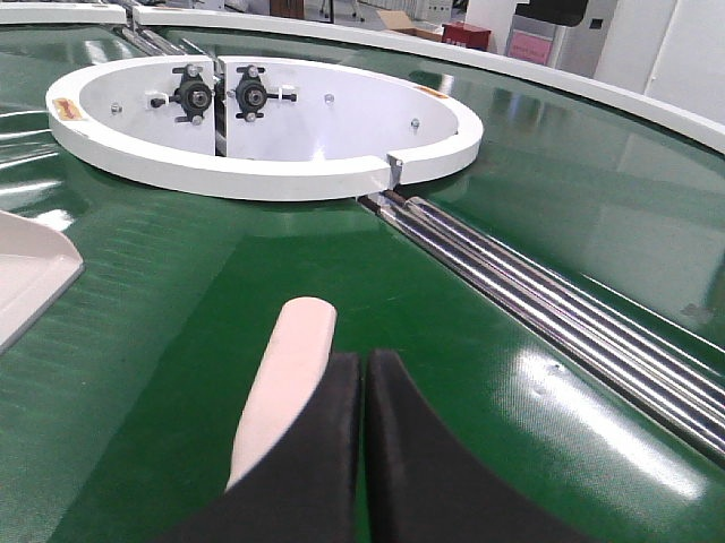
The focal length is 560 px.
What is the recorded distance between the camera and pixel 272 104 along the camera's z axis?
1.128m

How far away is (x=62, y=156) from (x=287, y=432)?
2.114 feet

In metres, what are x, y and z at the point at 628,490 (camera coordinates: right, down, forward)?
(0.165, 0.147, 0.347)

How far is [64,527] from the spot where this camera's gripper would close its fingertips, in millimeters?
248

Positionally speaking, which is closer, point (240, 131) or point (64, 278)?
point (64, 278)

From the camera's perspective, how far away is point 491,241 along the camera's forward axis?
63.0 cm

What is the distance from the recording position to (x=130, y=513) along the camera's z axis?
0.297m

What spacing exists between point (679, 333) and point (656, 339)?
32mm

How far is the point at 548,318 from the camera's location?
19.92 inches

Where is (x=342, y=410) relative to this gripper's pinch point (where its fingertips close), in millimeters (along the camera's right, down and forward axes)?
(-3, -2, -19)

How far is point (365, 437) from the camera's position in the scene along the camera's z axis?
0.215 metres

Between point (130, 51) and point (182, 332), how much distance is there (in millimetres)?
974

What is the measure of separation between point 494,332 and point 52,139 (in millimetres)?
596

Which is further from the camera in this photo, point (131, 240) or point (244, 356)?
point (131, 240)

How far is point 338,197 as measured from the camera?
65.4cm

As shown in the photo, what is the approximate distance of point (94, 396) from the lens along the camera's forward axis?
0.363 metres

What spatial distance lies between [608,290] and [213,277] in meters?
0.386

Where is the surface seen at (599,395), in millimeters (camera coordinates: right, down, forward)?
(179, 108, 422)

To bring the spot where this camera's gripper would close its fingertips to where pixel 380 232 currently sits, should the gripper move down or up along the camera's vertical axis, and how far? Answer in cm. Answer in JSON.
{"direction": "up", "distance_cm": 5.1}

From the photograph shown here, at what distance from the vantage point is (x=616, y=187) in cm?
84.0

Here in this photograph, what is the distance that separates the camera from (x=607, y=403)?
1.363 ft

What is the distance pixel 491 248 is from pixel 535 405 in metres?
0.240

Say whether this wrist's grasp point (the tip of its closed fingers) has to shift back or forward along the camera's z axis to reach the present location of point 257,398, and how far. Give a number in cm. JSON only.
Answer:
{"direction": "forward", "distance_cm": 18.3}

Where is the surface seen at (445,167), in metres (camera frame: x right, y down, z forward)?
(0.114, -0.113, 0.752)

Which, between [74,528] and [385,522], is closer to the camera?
[385,522]

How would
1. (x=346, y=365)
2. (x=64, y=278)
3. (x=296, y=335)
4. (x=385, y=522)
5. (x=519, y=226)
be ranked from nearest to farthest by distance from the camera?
(x=385, y=522)
(x=346, y=365)
(x=296, y=335)
(x=64, y=278)
(x=519, y=226)

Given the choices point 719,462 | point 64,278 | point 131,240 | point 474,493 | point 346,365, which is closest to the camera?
point 474,493
